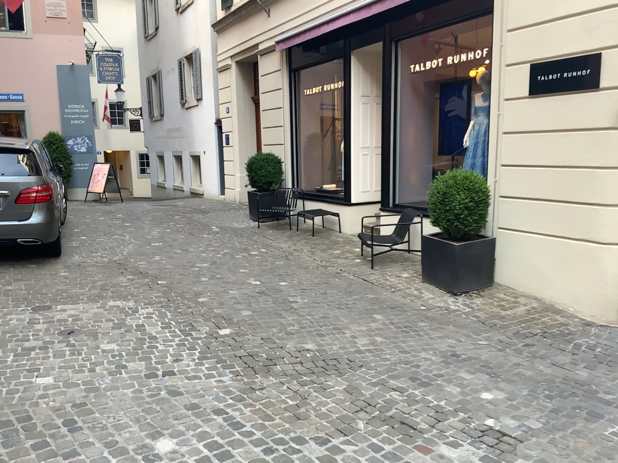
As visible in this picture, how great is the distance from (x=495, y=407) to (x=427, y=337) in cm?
135

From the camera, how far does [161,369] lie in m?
3.56

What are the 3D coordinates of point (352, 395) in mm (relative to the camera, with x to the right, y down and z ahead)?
(316, 1065, 3352)

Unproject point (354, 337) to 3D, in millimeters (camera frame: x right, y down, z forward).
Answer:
(446, 926, 4508)

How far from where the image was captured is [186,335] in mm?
4266

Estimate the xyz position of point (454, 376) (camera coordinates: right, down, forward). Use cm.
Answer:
(111, 107, 381)

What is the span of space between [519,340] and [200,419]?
10.6 feet

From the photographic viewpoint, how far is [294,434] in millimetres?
2797

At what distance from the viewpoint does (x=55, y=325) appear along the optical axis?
430cm

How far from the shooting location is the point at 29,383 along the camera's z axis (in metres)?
3.19

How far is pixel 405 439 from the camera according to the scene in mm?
2854

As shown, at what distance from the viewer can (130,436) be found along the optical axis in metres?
2.68

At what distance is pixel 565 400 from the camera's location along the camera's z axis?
3.53m

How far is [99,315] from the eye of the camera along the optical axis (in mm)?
4617
